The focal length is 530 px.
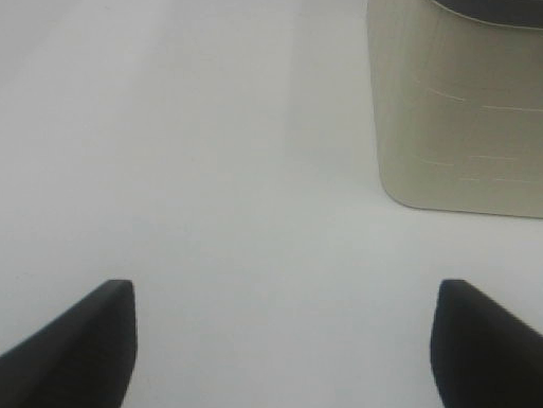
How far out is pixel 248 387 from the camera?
14.05 inches

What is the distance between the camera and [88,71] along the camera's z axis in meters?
0.542

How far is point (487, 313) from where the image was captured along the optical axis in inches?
3.94

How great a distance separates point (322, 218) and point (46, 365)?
0.369m

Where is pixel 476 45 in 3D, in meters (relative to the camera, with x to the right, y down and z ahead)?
(0.121, -0.094, 0.307)

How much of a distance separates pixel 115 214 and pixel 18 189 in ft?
0.282

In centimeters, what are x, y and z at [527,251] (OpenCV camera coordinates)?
(20.9, 3.9, 43.2)

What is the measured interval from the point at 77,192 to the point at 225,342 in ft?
0.600

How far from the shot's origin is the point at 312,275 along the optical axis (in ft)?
1.345

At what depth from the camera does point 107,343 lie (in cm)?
10.3

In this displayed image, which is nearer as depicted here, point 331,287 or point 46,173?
point 331,287

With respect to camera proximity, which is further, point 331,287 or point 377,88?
point 377,88

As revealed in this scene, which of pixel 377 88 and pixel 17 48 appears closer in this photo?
pixel 377 88

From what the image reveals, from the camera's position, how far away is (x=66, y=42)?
568mm

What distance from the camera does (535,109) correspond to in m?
0.344

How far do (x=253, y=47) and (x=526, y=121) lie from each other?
320mm

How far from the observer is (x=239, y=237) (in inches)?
16.84

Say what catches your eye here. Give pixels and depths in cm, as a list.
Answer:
- beige bin (498, 102): 34.3 cm
